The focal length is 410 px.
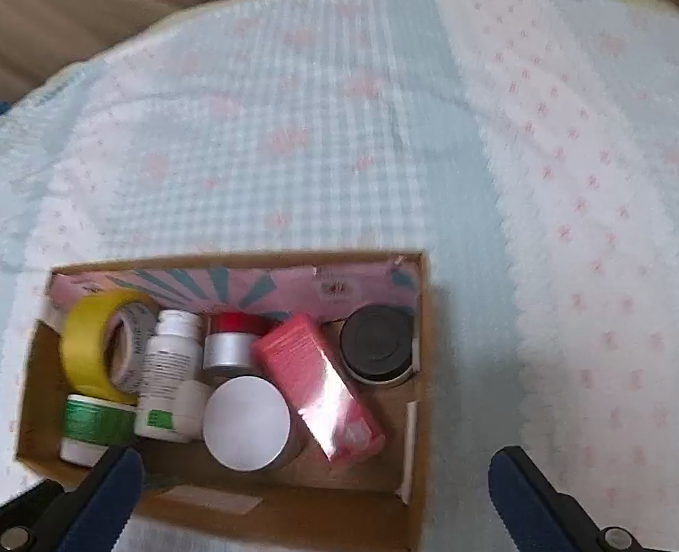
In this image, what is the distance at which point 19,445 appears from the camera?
227mm

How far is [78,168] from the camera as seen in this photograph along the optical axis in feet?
1.579

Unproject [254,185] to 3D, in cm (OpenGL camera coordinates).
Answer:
(-8.1, 8.8, -38.5)

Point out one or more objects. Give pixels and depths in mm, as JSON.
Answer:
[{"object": "yellow tape roll", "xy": [97, 350], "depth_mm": 250}]

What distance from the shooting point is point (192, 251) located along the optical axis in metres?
0.371

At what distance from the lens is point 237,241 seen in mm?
363

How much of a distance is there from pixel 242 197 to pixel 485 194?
222mm

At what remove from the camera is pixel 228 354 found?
27.7 cm

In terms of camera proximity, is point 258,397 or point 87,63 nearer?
point 258,397

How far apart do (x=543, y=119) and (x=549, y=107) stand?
20 millimetres

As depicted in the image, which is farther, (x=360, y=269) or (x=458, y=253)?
(x=458, y=253)

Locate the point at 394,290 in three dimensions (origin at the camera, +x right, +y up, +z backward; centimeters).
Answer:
(3.4, -0.8, -25.4)

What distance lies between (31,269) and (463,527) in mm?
558

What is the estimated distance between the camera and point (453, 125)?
361 millimetres

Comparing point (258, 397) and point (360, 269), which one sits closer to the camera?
point (360, 269)

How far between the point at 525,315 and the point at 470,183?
0.398 ft

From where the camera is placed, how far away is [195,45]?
0.527 meters

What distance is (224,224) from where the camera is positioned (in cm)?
37.4
